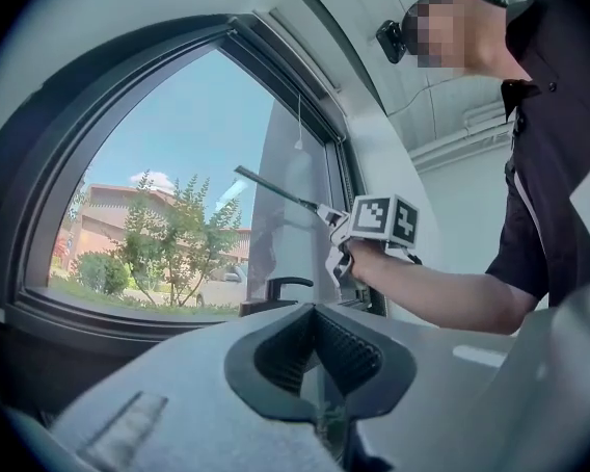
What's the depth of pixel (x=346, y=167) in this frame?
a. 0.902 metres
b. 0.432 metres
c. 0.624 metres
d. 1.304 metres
c.
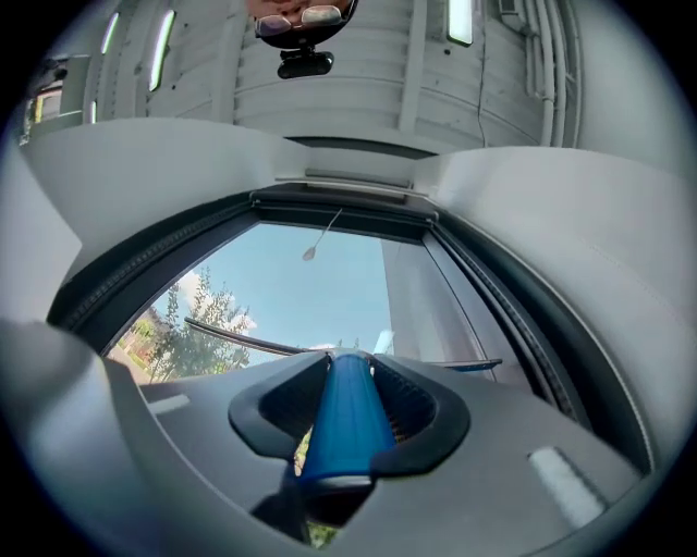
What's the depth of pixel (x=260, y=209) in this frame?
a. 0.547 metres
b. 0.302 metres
a.
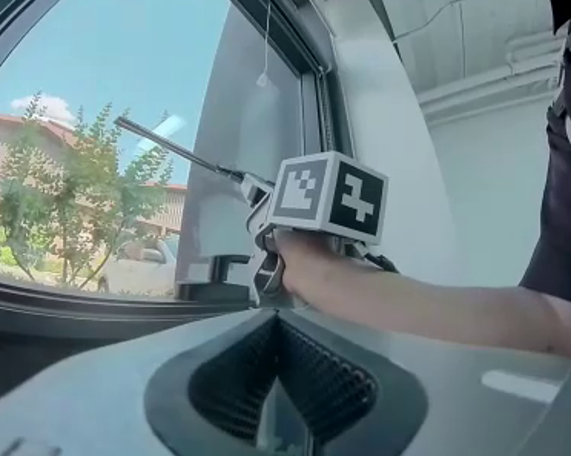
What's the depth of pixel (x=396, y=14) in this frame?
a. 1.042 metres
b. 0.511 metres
a.
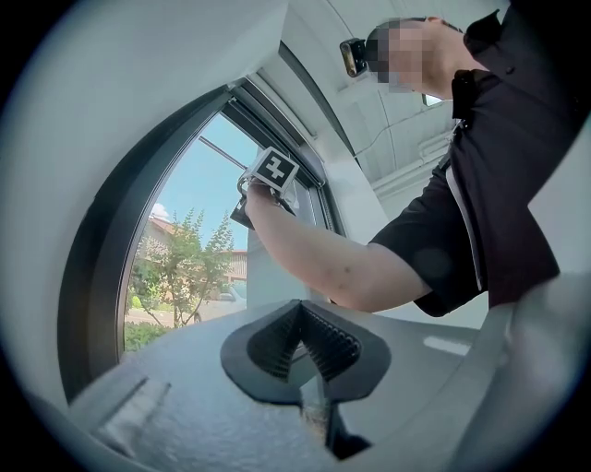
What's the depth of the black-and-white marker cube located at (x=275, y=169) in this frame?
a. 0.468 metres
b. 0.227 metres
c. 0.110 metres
b.
